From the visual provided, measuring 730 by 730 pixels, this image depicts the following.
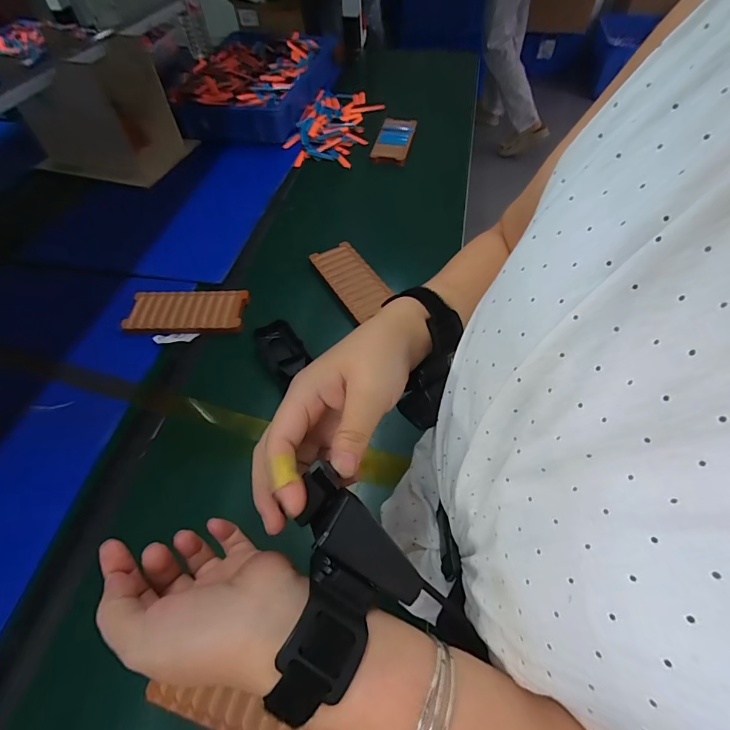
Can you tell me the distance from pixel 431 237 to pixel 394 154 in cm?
113.0

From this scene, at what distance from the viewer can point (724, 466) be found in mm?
127

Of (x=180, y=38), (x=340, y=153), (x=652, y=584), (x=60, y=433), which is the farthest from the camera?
(x=180, y=38)

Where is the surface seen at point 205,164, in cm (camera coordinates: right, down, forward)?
(-36.8, -46.3, 94.1)

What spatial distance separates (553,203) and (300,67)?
103.9cm

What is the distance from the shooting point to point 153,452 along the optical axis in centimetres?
50.2

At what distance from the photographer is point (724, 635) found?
115 millimetres

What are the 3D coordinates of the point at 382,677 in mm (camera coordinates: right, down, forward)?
(8, 146, 190)

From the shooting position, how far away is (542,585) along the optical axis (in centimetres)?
16.9

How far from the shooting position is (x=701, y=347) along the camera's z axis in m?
0.135

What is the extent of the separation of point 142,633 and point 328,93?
48.22 inches

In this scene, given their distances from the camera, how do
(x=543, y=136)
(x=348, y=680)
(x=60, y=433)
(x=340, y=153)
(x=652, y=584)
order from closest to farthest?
(x=652, y=584) < (x=348, y=680) < (x=60, y=433) < (x=340, y=153) < (x=543, y=136)

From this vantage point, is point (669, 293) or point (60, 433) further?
point (60, 433)

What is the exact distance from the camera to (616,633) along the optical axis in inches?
5.42

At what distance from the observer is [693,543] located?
128 mm

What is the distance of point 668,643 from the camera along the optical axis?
12.5 centimetres

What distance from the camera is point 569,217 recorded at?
7.68 inches

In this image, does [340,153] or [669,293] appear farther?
[340,153]

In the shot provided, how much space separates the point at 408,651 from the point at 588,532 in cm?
11.3

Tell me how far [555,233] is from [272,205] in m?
0.693

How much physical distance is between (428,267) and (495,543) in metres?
1.966

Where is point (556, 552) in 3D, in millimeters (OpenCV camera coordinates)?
(79, 77, 168)

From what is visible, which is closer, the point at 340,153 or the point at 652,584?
the point at 652,584
